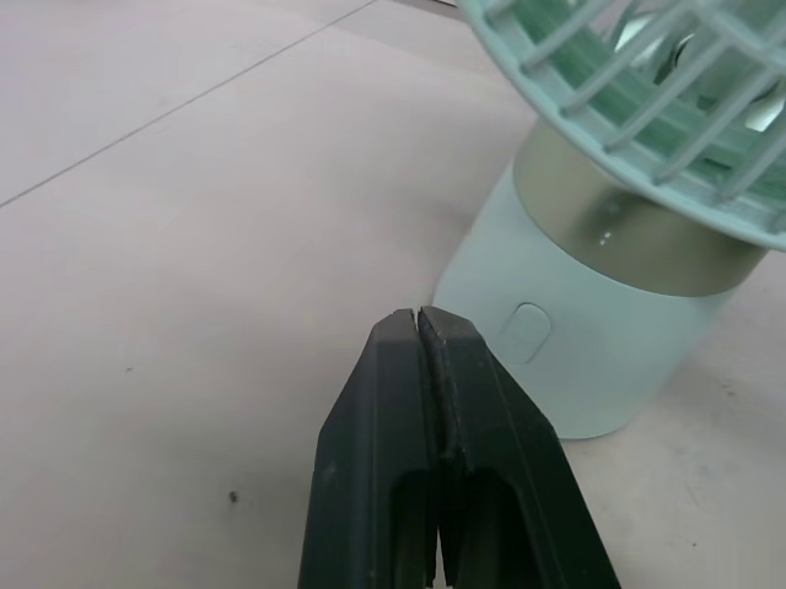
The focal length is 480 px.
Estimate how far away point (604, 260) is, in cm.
11.2
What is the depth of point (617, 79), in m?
0.075
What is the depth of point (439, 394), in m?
0.068
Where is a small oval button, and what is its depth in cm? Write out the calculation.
Position in the image: (531, 334)
Edges: (505, 325), (539, 349)
Span in the image = √((539 − 505)² + (349 − 325)²) = 42 px
Actual span ≈ 1.1 cm
Depth = focal length × actual span ÷ span in the image = 480 × 1.1 ÷ 42 = 12.6 cm
